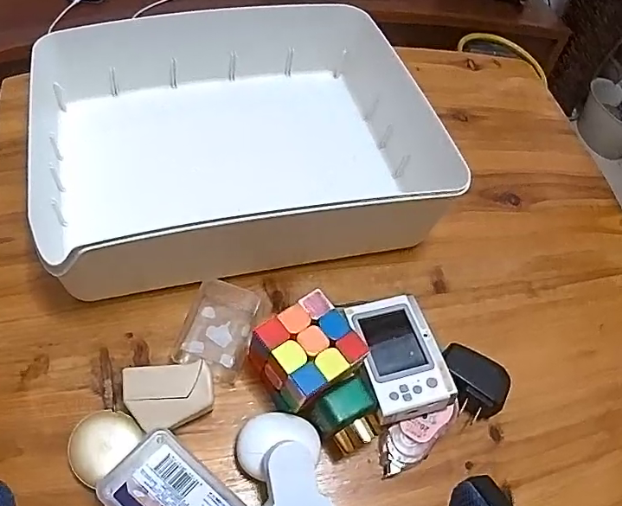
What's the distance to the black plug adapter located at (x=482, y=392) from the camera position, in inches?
14.0
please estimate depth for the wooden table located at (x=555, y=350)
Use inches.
16.4
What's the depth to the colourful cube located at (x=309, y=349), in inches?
12.5
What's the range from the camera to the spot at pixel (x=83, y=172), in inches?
16.6
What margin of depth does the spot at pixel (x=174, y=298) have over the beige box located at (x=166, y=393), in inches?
2.4
